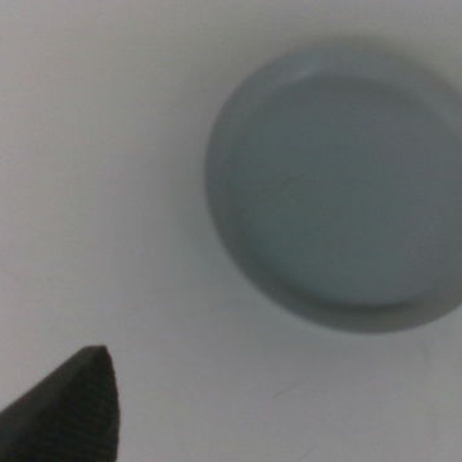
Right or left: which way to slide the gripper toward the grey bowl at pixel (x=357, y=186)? right
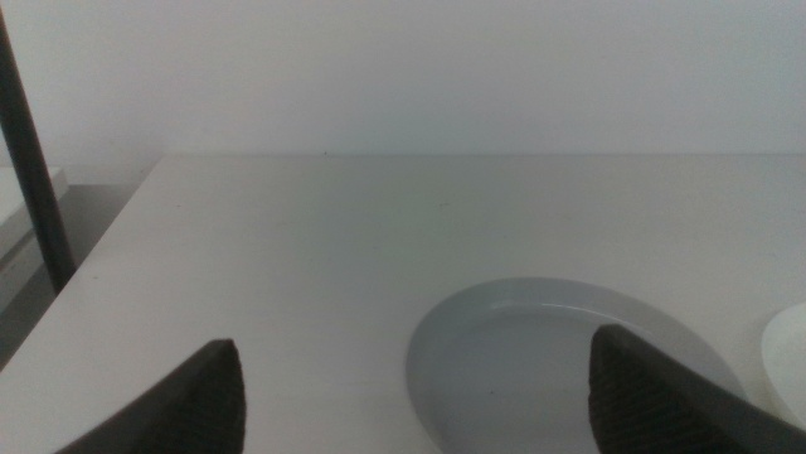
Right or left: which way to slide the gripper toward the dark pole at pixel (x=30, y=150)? left
